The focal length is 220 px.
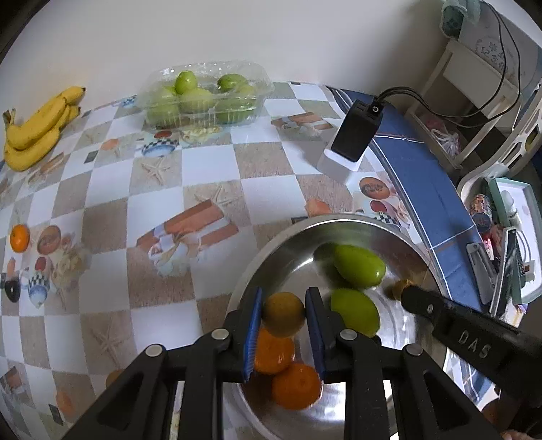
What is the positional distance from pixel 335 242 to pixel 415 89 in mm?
571

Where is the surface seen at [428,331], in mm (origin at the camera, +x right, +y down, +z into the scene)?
(178, 123, 177)

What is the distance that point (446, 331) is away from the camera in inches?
2.73

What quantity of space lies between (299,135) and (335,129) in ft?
0.252

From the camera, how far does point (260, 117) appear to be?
1.033 feet

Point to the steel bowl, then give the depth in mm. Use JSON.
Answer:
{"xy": [313, 230], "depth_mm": 198}

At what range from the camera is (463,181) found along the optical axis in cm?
33.0

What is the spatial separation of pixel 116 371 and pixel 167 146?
26.6 centimetres

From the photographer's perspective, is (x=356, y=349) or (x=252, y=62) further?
(x=252, y=62)

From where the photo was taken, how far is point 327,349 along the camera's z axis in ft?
0.217

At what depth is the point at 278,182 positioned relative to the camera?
0.838ft

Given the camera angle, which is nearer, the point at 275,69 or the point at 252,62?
the point at 252,62

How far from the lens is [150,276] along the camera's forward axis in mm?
180

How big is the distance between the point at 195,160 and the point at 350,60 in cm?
40.1

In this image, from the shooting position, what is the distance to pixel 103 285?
0.538 ft

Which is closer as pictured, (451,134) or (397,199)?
(397,199)

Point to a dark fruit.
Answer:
[13, 291]

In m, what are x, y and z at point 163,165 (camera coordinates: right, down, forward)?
(-0.131, -0.069, 0.241)

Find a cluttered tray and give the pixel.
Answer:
(510,240)

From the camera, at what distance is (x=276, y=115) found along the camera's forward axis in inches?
12.75

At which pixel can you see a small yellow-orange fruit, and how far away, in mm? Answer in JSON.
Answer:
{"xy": [283, 314], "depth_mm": 107}
